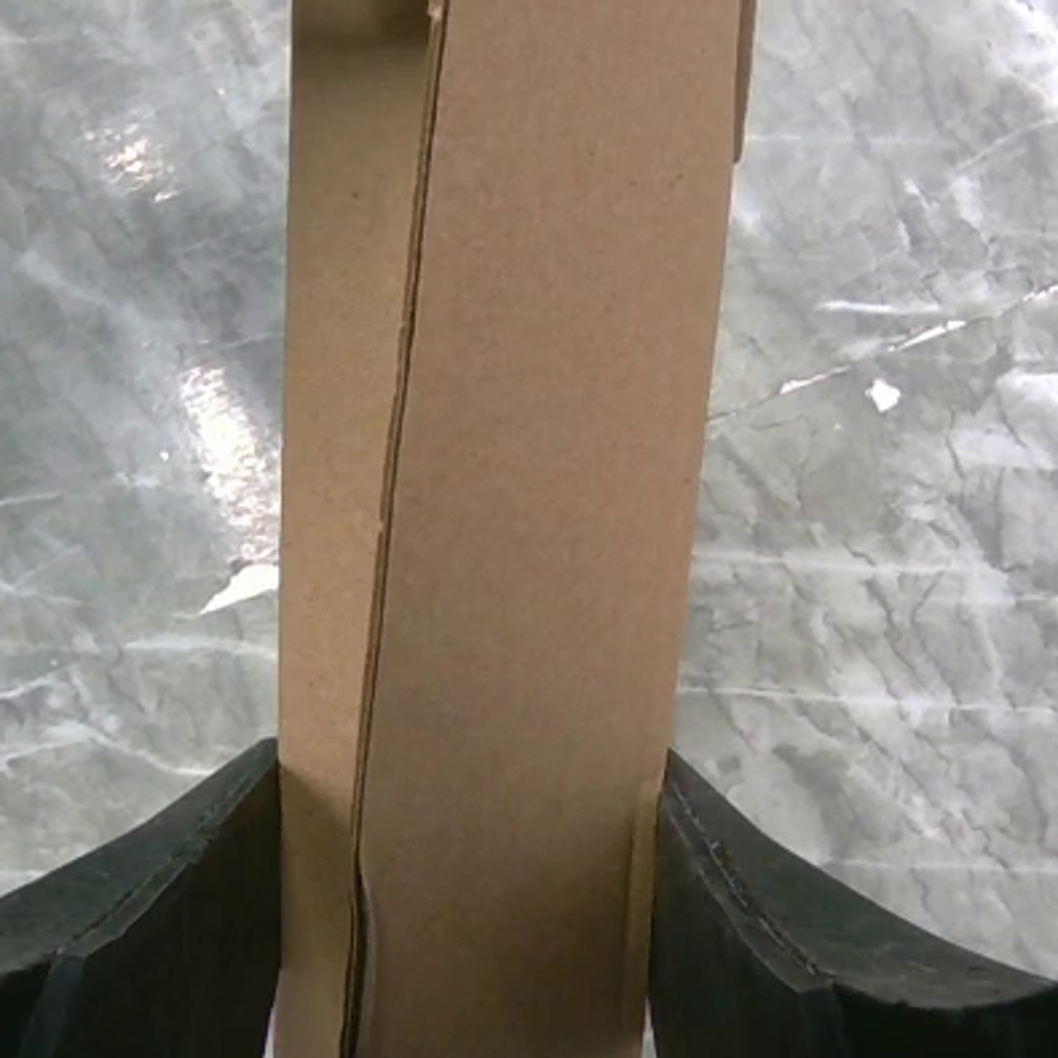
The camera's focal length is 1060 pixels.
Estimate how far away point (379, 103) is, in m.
0.112
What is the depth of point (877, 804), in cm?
22.5
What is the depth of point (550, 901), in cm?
12.6
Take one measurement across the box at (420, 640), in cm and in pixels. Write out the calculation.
Physical size ≈ 4.8 cm
Edge pixels: (281, 638), (677, 646)
Size in pixels = sqrt((677 - 281)^2 + (646 - 638)^2) = 396 px
